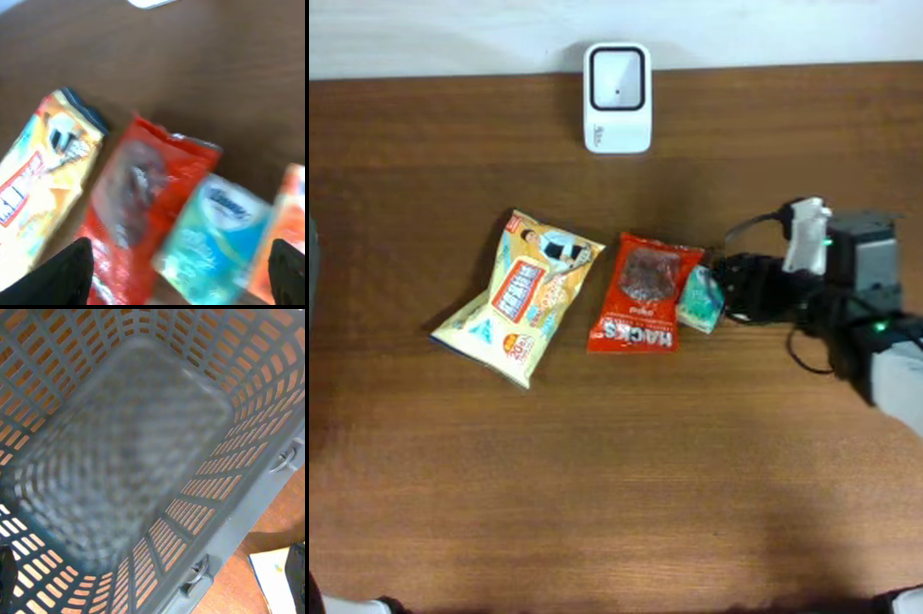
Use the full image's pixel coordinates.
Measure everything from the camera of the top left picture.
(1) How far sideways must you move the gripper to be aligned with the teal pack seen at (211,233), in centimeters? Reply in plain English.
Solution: In the left-right direction, the teal pack seen at (211,233) is displaced from the claw by 1.9 cm right.
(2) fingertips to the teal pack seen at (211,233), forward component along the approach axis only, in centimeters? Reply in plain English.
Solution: Measured along the approach axis, the fingertips are short of the teal pack seen at (211,233) by 5.7 cm.
